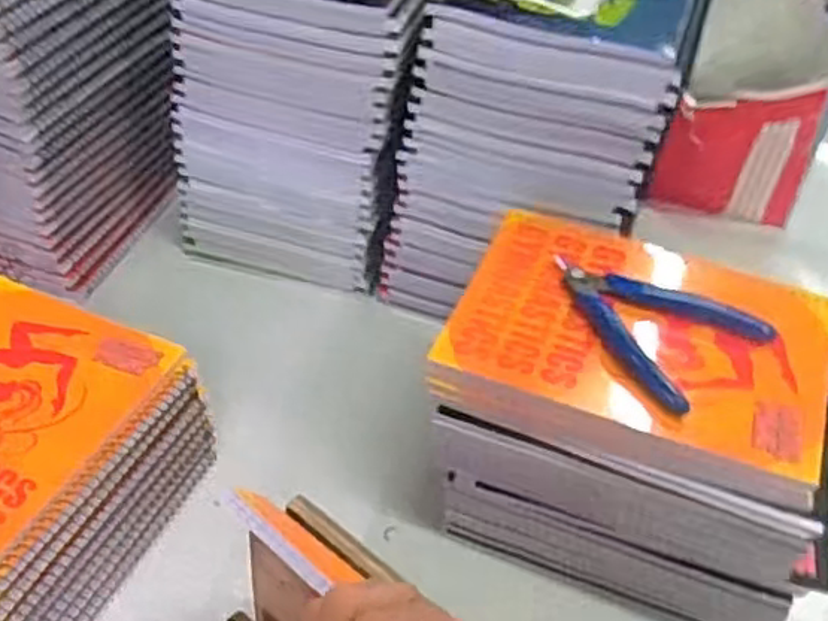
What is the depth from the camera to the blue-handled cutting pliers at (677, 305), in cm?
48.3
